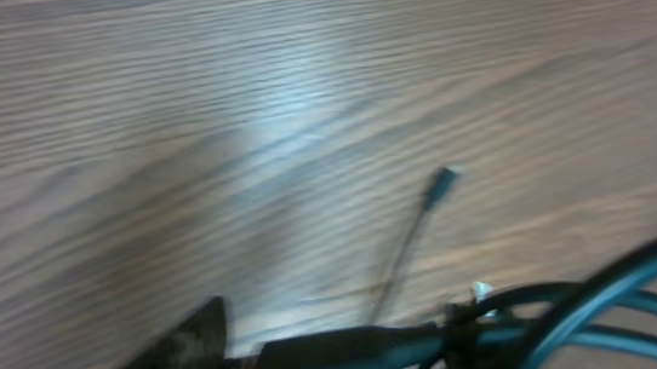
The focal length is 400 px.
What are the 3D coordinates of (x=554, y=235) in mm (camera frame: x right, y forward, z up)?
(184, 313, -41)

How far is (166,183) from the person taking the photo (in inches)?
9.59

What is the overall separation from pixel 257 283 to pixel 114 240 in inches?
3.55

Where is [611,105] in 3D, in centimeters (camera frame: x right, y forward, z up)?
(23.7, 31.8, 6.6)

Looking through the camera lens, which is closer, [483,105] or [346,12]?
[346,12]

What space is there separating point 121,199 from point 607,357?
0.405 metres

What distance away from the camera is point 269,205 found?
0.849ft

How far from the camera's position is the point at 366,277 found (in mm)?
277

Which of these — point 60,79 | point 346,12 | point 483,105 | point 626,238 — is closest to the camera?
point 60,79

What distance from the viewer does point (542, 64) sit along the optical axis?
0.300m

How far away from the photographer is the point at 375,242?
27.7cm

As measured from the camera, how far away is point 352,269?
27.5 centimetres

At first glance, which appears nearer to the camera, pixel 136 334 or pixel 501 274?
pixel 136 334

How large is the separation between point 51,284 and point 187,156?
0.107 metres

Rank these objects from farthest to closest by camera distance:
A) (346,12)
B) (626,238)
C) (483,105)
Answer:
1. (626,238)
2. (483,105)
3. (346,12)

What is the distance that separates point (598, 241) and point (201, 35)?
34.6 centimetres

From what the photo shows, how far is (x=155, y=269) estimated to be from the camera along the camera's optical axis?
0.804 feet

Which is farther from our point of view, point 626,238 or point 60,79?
point 626,238

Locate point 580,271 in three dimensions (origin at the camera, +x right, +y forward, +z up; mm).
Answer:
(211, 321, -73)

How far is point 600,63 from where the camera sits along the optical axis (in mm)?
313

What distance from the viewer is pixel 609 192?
1.060ft

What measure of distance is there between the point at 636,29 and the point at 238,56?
1.081 ft
